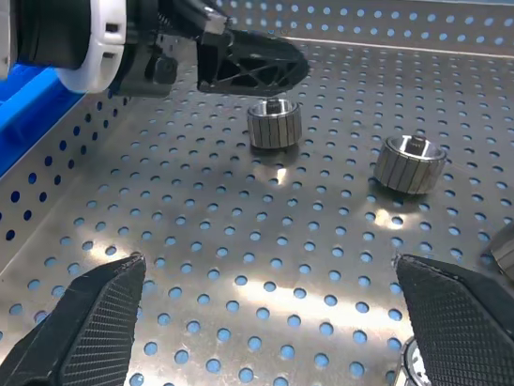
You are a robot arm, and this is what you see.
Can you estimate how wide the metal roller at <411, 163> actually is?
36 millimeters
